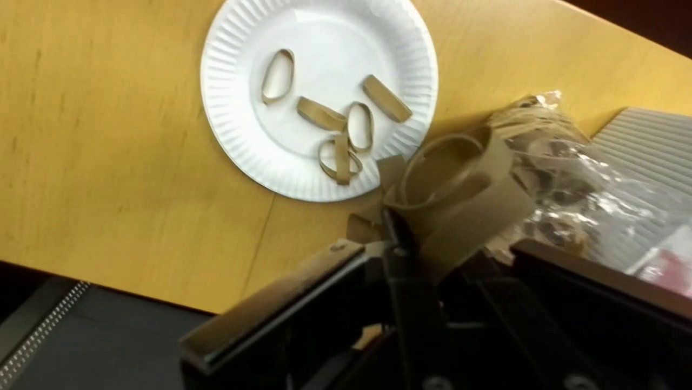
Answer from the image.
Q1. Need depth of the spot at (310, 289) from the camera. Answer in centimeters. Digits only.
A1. 10.7

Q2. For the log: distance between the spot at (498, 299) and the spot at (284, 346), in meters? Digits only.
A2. 0.055

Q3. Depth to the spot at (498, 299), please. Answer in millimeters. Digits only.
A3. 102

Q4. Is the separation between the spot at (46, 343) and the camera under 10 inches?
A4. no

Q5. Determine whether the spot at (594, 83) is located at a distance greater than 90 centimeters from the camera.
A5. no

